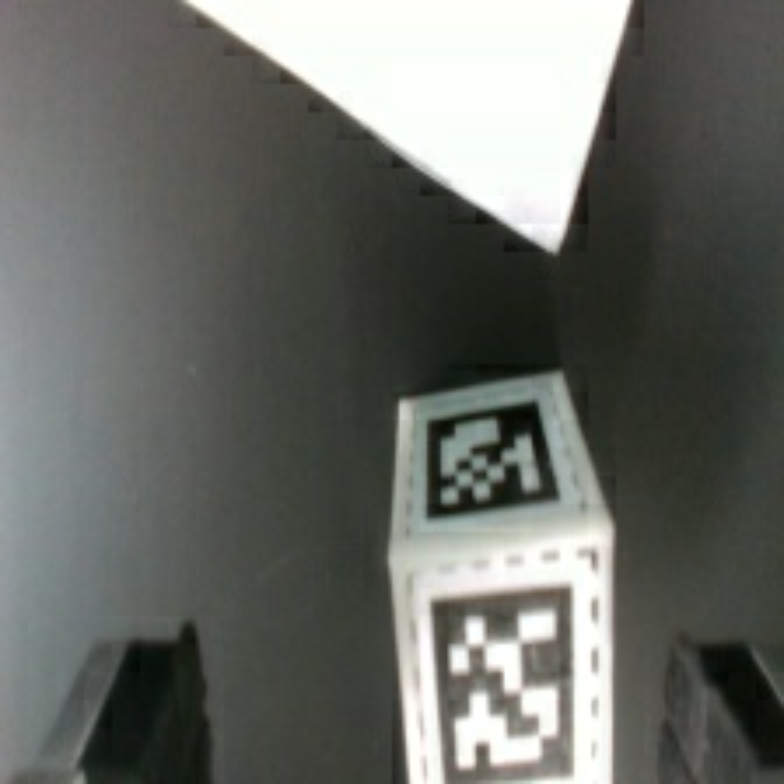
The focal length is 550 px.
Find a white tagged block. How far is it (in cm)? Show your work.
Location: (502, 579)
Edges: (393, 577), (610, 577)
Size in pixels = 610 − 393 = 217 px
Actual size ≈ 3.0 cm
Distance from the camera = focal length × actual size ÷ size in pixels = 550 × 3.0 ÷ 217 = 7.6 cm
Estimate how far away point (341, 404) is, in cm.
10.7
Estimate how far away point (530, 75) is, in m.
0.091
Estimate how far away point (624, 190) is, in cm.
9.5
